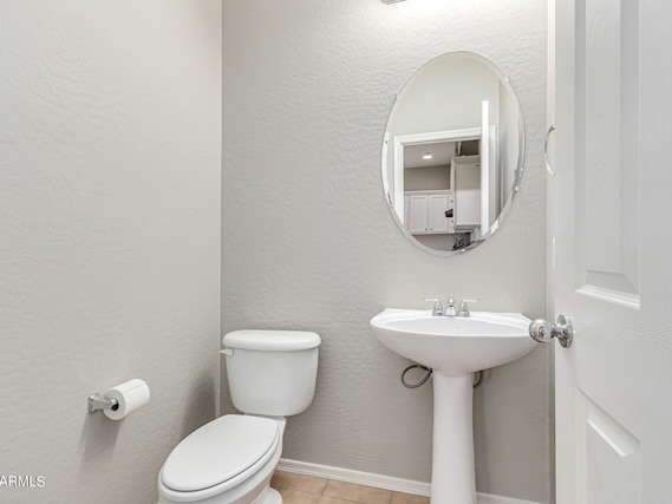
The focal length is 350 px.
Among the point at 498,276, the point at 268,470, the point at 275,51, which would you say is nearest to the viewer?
the point at 268,470

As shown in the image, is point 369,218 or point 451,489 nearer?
point 451,489

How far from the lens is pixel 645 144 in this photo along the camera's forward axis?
0.43 m

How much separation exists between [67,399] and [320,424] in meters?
1.06

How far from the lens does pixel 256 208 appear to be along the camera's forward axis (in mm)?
1828

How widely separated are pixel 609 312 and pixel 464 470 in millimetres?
1067

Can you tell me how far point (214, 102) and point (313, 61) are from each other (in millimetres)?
550

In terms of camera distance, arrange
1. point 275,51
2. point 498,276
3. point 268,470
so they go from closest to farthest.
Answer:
point 268,470, point 498,276, point 275,51

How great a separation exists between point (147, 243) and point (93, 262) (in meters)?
0.23

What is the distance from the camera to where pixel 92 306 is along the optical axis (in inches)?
46.6

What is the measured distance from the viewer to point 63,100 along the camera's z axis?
1092mm

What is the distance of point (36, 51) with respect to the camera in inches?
40.2

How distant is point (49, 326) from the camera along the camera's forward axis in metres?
1.06

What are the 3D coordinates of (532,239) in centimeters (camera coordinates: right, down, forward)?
(82, -5, 145)

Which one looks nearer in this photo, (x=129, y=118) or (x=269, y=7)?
(x=129, y=118)

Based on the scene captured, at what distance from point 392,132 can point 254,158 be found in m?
0.72

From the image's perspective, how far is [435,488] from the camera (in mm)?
1328

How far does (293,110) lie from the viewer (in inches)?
69.8

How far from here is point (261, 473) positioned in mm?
1152

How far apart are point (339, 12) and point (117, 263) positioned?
1511 millimetres

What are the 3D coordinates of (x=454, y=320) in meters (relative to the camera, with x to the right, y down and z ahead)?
(0.48, 0.28, 1.42)

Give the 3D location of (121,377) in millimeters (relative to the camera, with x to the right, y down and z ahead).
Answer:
(-779, 454, 1285)

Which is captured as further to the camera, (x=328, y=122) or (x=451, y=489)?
(x=328, y=122)
